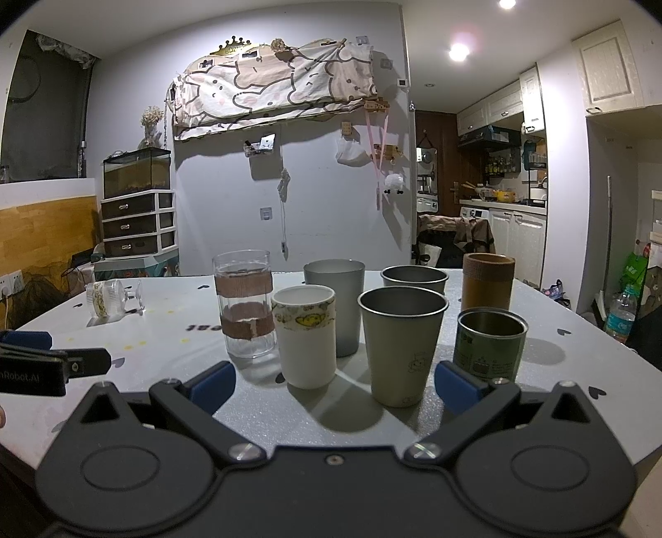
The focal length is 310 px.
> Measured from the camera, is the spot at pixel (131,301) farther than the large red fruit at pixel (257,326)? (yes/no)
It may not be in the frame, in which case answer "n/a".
n/a
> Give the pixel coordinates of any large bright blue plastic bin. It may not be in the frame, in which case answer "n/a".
n/a
